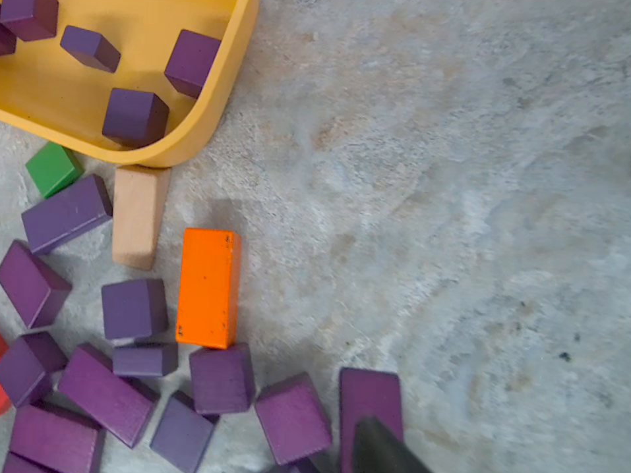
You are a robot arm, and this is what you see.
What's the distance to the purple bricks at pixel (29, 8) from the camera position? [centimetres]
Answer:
approx. 25.1 centimetres
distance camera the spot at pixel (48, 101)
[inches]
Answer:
approx. 11.0 inches
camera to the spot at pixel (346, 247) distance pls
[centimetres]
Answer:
approx. 27.7 centimetres
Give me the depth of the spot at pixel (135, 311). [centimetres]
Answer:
approx. 24.4 centimetres
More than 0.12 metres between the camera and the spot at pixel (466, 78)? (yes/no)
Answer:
yes
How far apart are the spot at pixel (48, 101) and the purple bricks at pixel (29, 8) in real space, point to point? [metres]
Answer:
approx. 0.061 metres
